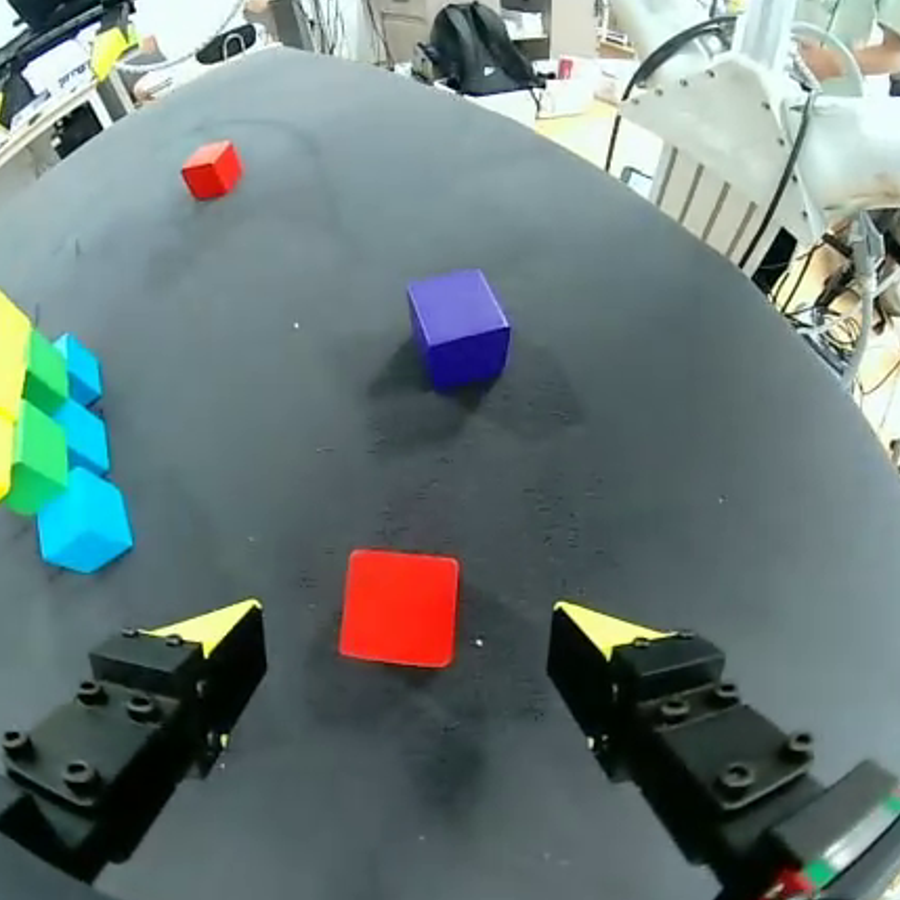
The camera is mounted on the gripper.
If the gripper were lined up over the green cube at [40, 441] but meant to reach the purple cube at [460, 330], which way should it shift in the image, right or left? right
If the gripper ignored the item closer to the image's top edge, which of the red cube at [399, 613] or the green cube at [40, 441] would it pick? the red cube
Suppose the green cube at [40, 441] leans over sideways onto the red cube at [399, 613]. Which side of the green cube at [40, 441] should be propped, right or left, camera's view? right
